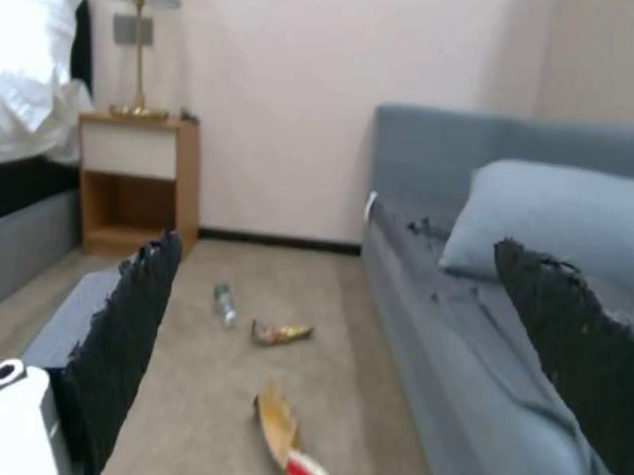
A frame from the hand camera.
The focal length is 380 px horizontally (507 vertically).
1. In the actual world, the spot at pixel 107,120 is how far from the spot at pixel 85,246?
Roughly 1.4 ft.
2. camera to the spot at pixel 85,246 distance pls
I'd estimate 5.1 ft.
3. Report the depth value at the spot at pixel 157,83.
Close to 5.8 ft.
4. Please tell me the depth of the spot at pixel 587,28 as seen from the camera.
About 5.0 ft.
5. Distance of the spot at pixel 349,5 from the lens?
Its depth is about 5.6 ft.
